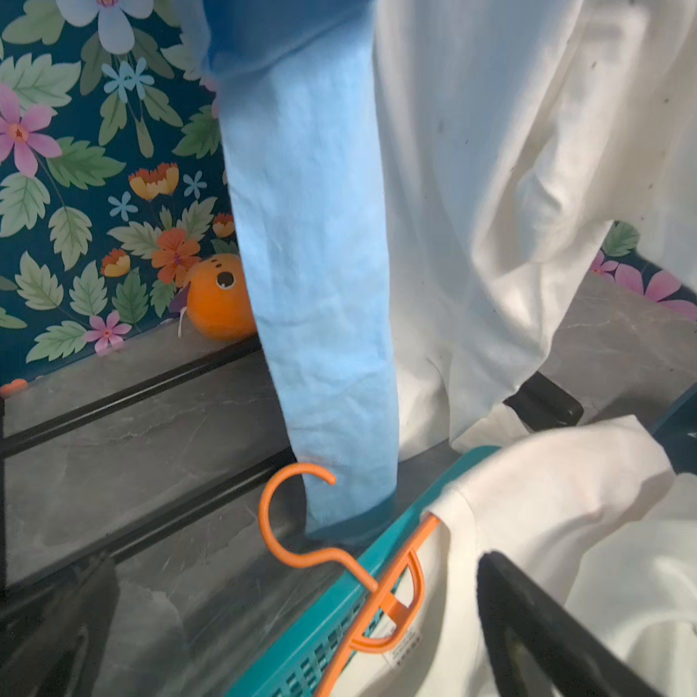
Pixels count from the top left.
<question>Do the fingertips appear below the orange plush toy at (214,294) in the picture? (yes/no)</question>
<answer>yes</answer>
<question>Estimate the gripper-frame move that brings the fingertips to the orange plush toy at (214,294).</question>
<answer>0.104 meters left / 0.065 meters down / 0.381 meters forward</answer>
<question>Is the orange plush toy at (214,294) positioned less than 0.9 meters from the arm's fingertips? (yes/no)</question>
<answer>yes</answer>
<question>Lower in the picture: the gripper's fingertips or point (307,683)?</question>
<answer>point (307,683)</answer>
